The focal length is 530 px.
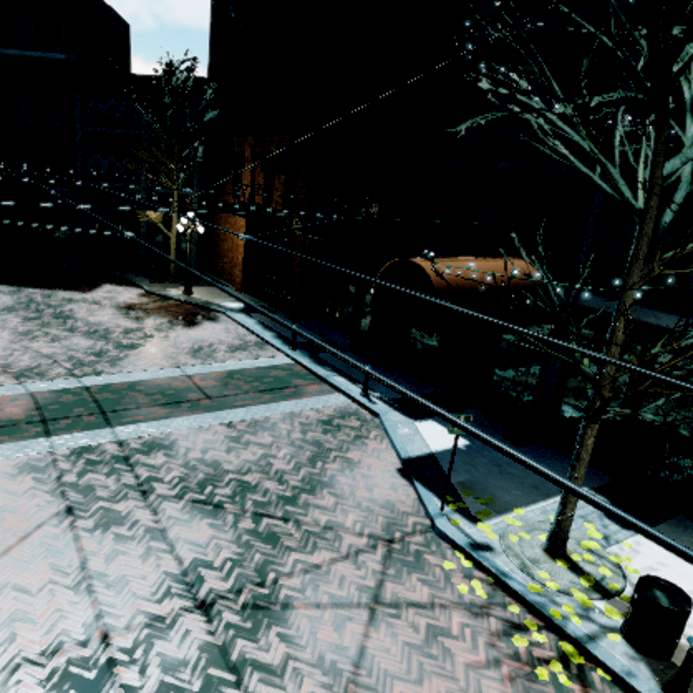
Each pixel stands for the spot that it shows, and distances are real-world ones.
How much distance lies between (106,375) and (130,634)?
29.1 ft

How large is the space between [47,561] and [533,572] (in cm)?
748

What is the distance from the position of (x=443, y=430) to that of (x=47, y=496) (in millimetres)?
8927

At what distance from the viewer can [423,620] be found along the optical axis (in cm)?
773

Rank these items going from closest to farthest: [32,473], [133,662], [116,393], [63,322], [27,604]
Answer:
1. [133,662]
2. [27,604]
3. [32,473]
4. [116,393]
5. [63,322]

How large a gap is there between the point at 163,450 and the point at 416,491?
5.26 meters

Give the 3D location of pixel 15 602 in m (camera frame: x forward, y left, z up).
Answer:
(6.64, 4.46, -3.46)

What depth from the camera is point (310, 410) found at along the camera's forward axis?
13775mm

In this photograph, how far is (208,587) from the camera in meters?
7.54

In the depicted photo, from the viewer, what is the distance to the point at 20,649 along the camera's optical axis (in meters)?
6.05

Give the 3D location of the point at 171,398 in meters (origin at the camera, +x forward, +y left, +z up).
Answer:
(13.20, 4.55, -1.35)

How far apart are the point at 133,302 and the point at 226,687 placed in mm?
18047

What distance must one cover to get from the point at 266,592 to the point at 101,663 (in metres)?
2.36

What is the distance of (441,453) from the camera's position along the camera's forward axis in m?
12.3

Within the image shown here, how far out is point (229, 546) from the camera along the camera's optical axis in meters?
8.43

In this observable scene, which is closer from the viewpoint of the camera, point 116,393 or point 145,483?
point 145,483

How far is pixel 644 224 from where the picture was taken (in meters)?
7.55

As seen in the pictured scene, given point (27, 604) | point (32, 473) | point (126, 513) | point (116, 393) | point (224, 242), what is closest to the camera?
point (27, 604)

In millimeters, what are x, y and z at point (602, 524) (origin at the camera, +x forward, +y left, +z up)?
(10580, -4602, -3277)

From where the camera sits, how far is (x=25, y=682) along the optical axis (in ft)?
18.7

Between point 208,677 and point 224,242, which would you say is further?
point 224,242

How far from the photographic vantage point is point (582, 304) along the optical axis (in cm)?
1211
